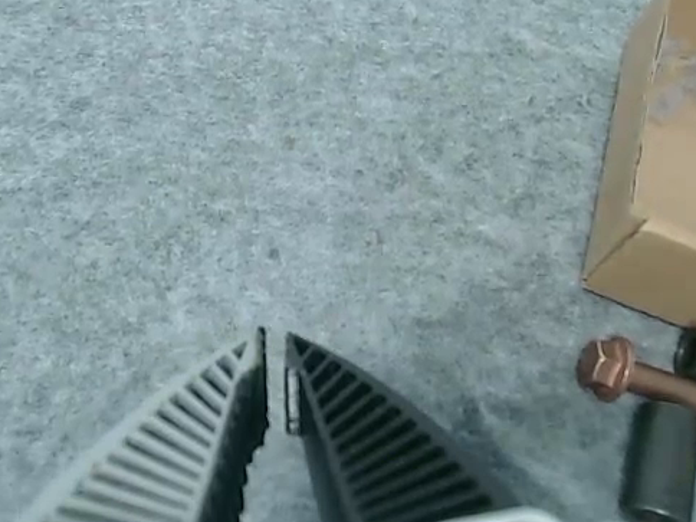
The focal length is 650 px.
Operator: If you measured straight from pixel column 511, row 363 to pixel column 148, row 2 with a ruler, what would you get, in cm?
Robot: 20.5 cm
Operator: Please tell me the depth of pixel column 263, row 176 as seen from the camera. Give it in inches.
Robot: 8.8 in
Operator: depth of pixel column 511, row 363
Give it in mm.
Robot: 198 mm
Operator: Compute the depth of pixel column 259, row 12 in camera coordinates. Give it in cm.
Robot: 27.1 cm
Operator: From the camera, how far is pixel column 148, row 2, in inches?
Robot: 10.6 in
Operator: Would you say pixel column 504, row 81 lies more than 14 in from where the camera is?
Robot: nope
